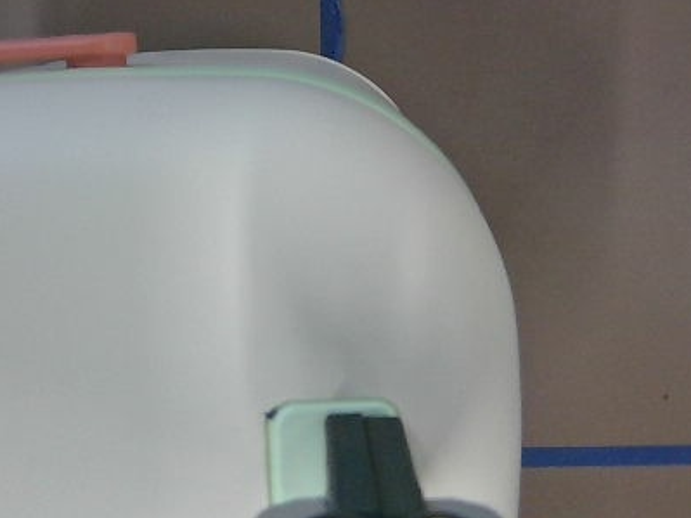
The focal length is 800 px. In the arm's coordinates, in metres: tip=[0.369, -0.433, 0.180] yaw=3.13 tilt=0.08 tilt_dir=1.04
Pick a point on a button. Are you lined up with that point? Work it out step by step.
Button: pixel (303, 440)
Where the gripper would land: (350, 239)
Gap right in the picture ≈ -0.012 m
Gap up in the picture ≈ 0.005 m, after correcting for the viewing angle (in raw pixels, the point is below the landing spot)
Picture right, in the arm's axes = (cos(yaw), sin(yaw)) = (cos(3.13), sin(3.13)) = (-1.000, 0.012)
Picture up, in the arm's axes = (-sin(yaw), cos(yaw)) = (-0.012, -1.000)
Move = gap right × picture right + gap up × picture up = -0.012 × (-1.000, 0.012) + 0.005 × (-0.012, -1.000) = (0.012, -0.005) m
New position = tip + move = (0.369, -0.433) + (0.012, -0.005) = (0.381, -0.438) m
Distance to move = √(0.012² + (-0.005)²) = 0.013 m
Lined up (within 0.02 m)? 0.013 < 0.02, so yes
